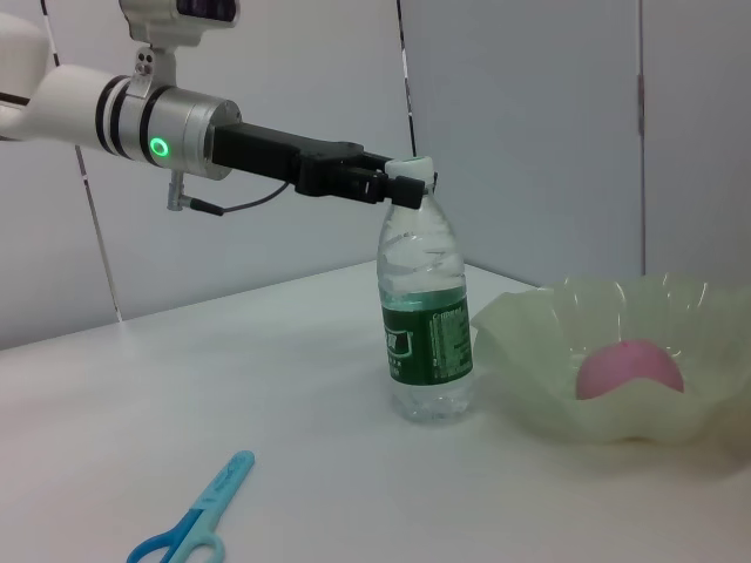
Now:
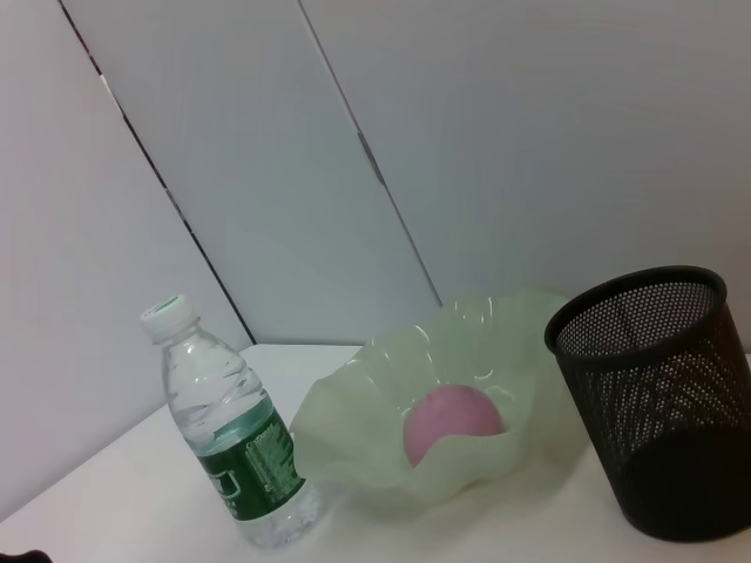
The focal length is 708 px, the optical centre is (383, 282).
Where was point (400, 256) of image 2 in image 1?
[624, 212]
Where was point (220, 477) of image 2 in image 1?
[397, 335]
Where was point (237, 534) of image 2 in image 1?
[383, 396]
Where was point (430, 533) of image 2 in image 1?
[579, 463]
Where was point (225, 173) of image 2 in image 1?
[474, 79]
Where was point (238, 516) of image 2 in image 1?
[398, 377]
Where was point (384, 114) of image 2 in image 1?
[678, 60]
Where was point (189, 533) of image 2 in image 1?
[338, 379]
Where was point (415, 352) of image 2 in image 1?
[607, 306]
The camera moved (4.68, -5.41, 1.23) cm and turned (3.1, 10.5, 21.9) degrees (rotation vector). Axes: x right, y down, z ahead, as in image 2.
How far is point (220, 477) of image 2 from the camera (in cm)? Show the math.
Same point in image 1: (397, 335)
Lens distortion: small
With the camera's turn undone = (397, 335) rotated by (-3.1, -10.5, -21.9) degrees = (296, 389)
Shift in y = 389 − 477 = -88 px
Pixels from centre = 389 − 282 = 107 px
Depth = (focal length × move down − pixels from centre × move ahead) ÷ shift = (708 × (-5.41) − 107 × 1.23) ÷ (-88) = (-3830.28 − 131.61) ÷ (-88) = -3961.89 ÷ (-88) = 45.0 cm
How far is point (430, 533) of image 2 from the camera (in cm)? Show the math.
Same point in image 1: (579, 463)
Lens distortion: small
With the camera's turn undone = (579, 463) rotated by (-3.1, -10.5, -21.9) degrees = (507, 435)
Shift in y = 435 − 533 = -98 px
Pixels from centre = 435 − 282 = 153 px
Depth = (focal length × move down − pixels from centre × move ahead) ÷ shift = (708 × (-5.41) − 153 × 1.23) ÷ (-98) = (-3830.28 − 188.19) ÷ (-98) = -4018.47 ÷ (-98) = 41.0 cm
